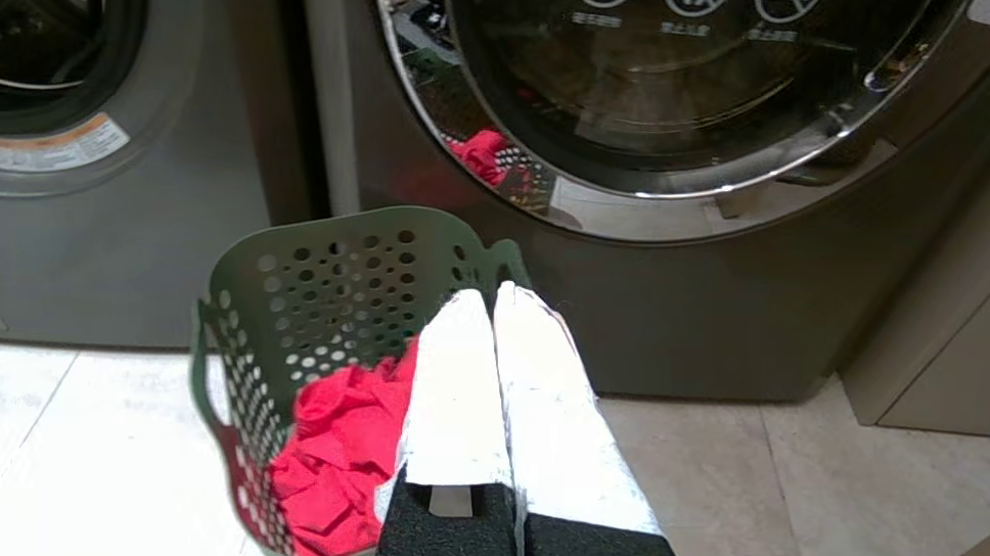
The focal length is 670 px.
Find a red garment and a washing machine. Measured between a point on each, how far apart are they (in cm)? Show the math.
Red garment: at (331, 467), depth ≈ 65.5 cm
Washing machine: at (717, 127), depth ≈ 62.6 cm
Difference across the image ≈ 48.9 cm
Depth difference = 65.5 − 62.6 = 2.9 cm
Total distance = √(difference across the image² + depth difference²) = √(48.9² + 2.9²) = 49.0 cm
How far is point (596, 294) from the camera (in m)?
0.785
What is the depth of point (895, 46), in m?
0.564
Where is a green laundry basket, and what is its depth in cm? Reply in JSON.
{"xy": [331, 288], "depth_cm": 76.6}
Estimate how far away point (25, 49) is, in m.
1.014
